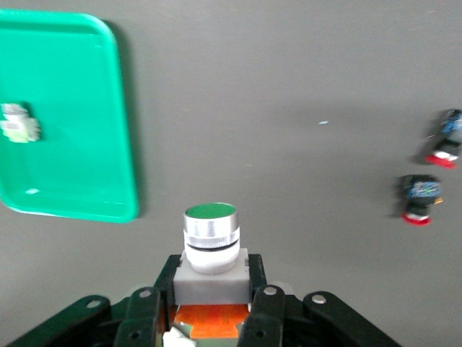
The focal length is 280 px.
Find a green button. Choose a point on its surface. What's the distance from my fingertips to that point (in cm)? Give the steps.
Where the fingertips would meet: at (215, 282), depth ≈ 16.4 cm
Green button: at (214, 210), depth ≈ 13.7 cm
Ahead = object depth − fingertip depth = 13.7 − 16.4 = -2.7 cm
Right of the fingertips ≈ 0.1 cm
Down from the fingertips ≈ -4.6 cm
Total distance = √(ahead² + right² + down²) = √((-2.7)² + 0.1² + (-4.6)²) = 5.3 cm
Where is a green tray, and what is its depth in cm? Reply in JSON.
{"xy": [60, 68], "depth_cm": 42.1}
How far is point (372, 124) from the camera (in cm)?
40.5
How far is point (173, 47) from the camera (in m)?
0.392
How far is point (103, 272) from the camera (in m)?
0.611
